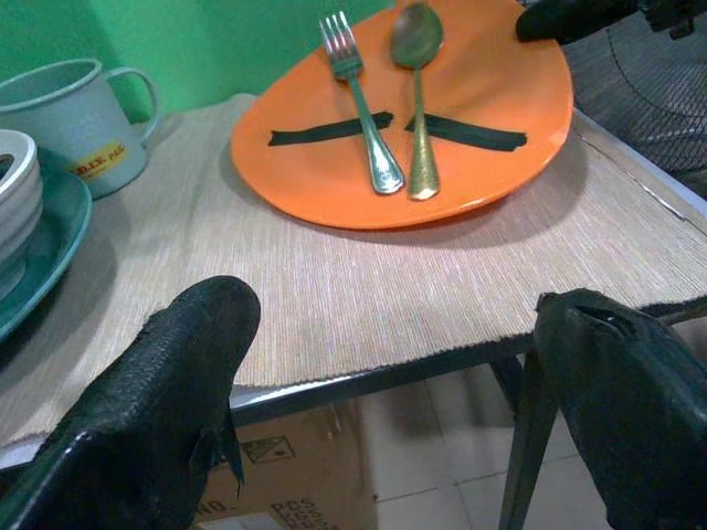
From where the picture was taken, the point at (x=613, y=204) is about 0.234 meters away.
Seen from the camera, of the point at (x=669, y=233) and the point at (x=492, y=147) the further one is the point at (x=492, y=147).
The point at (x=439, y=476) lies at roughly 0.795 meters from the camera.
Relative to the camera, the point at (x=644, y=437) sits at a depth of 0.066 meters.
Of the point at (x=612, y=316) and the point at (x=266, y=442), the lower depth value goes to the point at (x=612, y=316).
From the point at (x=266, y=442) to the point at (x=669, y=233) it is 0.394 meters.
